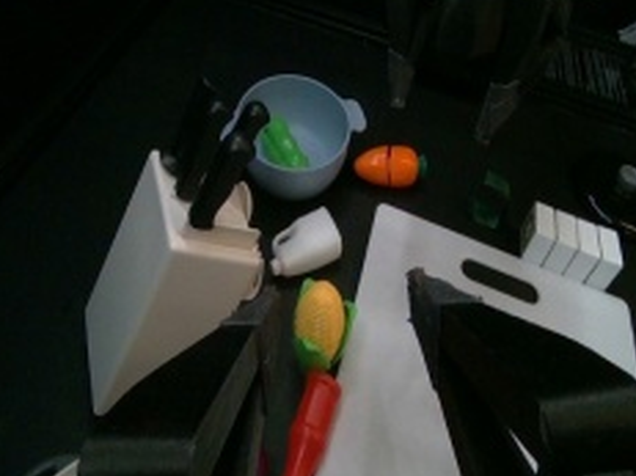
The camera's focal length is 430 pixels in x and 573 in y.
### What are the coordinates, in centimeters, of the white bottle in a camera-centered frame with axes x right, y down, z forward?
-3.1, 0.8, 40.4

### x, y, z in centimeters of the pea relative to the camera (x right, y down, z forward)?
-5.2, -6.5, 45.7

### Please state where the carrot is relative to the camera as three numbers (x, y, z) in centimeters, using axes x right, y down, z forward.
5.7, -5.9, 47.7

